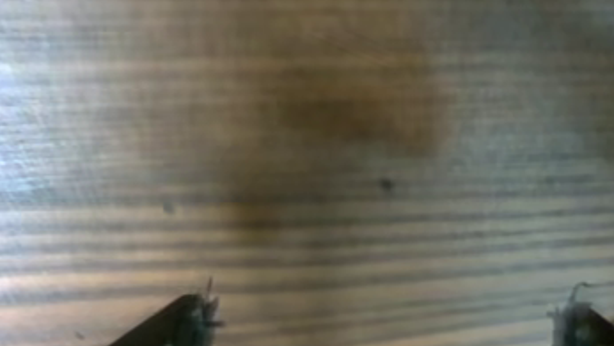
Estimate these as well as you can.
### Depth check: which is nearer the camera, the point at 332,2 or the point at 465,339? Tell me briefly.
The point at 332,2 sits closer.

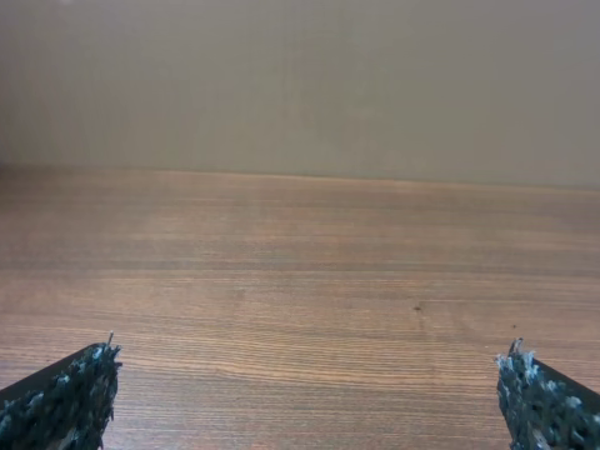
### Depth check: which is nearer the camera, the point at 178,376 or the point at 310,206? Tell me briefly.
The point at 178,376 sits closer.

